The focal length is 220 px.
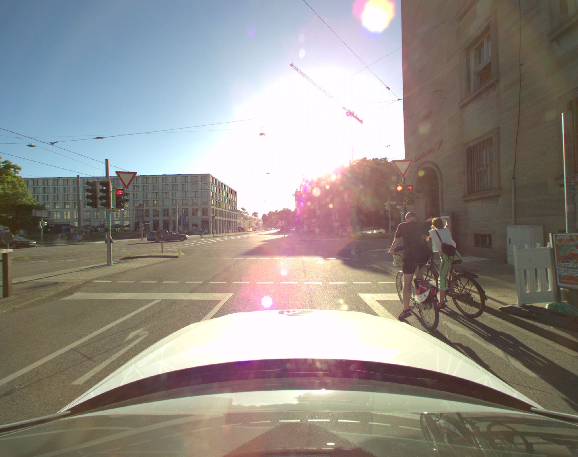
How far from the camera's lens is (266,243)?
21.7 meters

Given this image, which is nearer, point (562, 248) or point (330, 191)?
point (562, 248)

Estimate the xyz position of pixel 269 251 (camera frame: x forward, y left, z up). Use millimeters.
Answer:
(14901, 1657, -1629)

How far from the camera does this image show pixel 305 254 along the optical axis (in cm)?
1316

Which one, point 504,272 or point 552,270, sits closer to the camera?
point 552,270

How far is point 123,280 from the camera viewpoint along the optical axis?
6.61 metres

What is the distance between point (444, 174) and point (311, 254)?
7965 mm

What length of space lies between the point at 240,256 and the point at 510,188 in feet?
39.1

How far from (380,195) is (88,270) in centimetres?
4278

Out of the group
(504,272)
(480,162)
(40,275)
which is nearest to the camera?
(504,272)

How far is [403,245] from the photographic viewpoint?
3.72 metres

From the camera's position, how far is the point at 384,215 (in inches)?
1621

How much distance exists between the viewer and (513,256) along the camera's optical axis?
3.67 metres

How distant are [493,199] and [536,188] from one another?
4.80 ft

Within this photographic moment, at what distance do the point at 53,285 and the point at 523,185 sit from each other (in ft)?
47.0

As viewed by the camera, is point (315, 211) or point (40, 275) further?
point (315, 211)

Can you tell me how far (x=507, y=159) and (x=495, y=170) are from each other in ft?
1.59

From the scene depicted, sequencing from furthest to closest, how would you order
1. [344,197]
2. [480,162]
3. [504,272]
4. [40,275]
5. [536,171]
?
[344,197]
[480,162]
[40,275]
[536,171]
[504,272]

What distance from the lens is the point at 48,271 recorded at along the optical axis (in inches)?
339

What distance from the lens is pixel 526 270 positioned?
3.66 meters

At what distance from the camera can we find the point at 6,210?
3592 cm

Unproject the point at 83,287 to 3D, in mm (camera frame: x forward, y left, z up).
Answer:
(5780, 5586, -1587)

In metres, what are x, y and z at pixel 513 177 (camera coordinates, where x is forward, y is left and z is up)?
(7.31, -7.46, 1.67)
